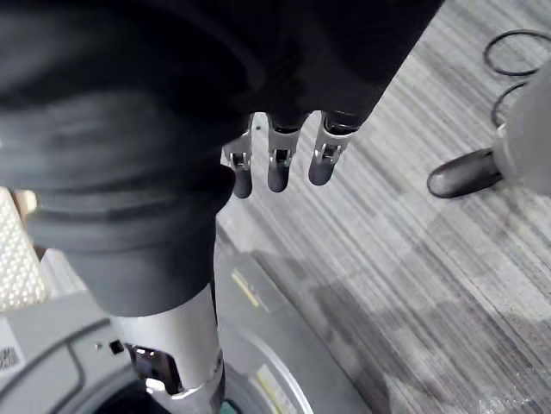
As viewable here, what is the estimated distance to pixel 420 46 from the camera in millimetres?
508

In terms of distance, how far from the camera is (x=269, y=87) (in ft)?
0.24

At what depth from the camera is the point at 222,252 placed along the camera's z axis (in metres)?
0.75

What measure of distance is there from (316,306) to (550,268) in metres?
0.43

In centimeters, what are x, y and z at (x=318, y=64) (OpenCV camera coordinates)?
(1.3, -4.0, 6.8)

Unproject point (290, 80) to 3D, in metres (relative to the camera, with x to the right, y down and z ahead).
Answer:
(0.007, -0.038, 0.073)

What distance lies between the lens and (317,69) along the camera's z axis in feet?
0.23

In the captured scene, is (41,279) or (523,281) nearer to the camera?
(41,279)

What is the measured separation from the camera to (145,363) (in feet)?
0.20

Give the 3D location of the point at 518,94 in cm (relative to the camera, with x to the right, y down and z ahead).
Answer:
(44.2, -21.7, 45.1)

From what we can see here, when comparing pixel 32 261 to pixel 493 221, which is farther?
pixel 493 221

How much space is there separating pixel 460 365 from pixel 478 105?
49.1 cm

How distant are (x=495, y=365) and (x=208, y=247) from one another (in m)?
0.66

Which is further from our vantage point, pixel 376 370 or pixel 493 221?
pixel 376 370

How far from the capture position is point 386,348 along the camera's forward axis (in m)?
0.56

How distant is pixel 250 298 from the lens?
55.8 cm

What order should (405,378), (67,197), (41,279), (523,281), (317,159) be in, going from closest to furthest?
1. (67,197)
2. (317,159)
3. (41,279)
4. (523,281)
5. (405,378)

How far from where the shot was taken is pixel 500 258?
0.47 m

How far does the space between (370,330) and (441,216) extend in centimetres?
28.1

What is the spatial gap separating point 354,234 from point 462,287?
220mm

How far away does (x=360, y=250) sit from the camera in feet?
1.90

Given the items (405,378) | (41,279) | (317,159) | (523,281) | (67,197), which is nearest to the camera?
(67,197)

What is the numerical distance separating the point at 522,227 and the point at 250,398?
546mm
